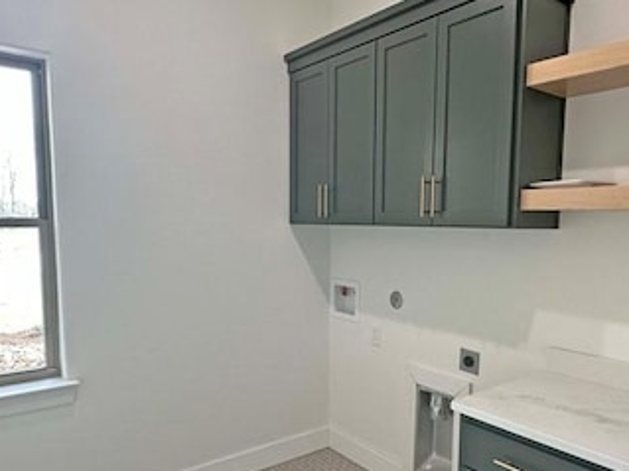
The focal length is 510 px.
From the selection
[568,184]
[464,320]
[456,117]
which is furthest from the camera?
[464,320]

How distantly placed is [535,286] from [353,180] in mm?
1037

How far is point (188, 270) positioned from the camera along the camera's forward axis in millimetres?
2842

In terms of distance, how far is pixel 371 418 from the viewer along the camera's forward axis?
3.03 meters

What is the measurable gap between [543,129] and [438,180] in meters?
0.45

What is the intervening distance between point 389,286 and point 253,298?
814mm

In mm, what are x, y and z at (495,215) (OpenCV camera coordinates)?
(707, -70, 1923)

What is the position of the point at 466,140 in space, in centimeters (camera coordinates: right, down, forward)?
(62, -37, 205)

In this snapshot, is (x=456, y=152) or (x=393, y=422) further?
(x=393, y=422)

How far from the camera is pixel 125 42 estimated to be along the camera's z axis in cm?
264

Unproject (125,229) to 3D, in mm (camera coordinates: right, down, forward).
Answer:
(-928, -15, 2651)

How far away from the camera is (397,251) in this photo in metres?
2.86

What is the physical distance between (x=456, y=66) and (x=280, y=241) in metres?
1.51

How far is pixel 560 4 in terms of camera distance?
1.98 meters

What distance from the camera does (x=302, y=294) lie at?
3.25 metres

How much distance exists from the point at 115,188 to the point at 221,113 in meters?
0.71

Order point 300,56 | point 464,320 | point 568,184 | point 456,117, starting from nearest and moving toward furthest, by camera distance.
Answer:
point 568,184 < point 456,117 < point 464,320 < point 300,56

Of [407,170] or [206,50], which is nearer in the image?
[407,170]

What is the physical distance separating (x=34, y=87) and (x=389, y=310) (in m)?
2.06

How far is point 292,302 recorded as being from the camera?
3211 mm

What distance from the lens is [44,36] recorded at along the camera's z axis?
2.44m

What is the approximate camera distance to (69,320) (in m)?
2.51

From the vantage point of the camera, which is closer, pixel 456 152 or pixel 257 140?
pixel 456 152
